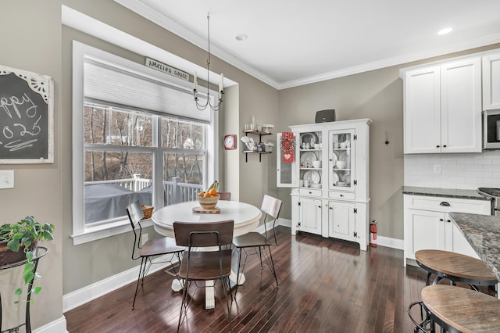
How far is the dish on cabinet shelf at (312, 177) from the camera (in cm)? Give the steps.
Endpoints: (303, 177), (320, 177)
True span ≈ 32.3 cm
Apparent span = 320 - 303 = 17 px
Focal length ≈ 230 px
Distance from the camera = focal length * true span / apparent span = 230 * 32.3 / 17 = 437.0 cm
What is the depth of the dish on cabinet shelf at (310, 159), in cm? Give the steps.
Endpoints: (300, 159), (318, 159)
True span ≈ 33.8 cm
Apparent span = 318 - 300 = 18 px
Distance from the camera = focal length * true span / apparent span = 230 * 33.8 / 18 = 431.9 cm
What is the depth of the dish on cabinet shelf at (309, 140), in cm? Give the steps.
Endpoints: (300, 139), (319, 139)
True span ≈ 34.5 cm
Apparent span = 319 - 300 = 19 px
Distance from the camera = focal length * true span / apparent span = 230 * 34.5 / 19 = 417.6 cm
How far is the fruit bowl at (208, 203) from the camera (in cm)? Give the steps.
Endpoints: (197, 199), (219, 198)
True span ≈ 22.1 cm
Apparent span = sqrt((219 - 197)^2 + (199 - 198)^2) = 22 px
Distance from the camera = focal length * true span / apparent span = 230 * 22.1 / 22 = 231.0 cm
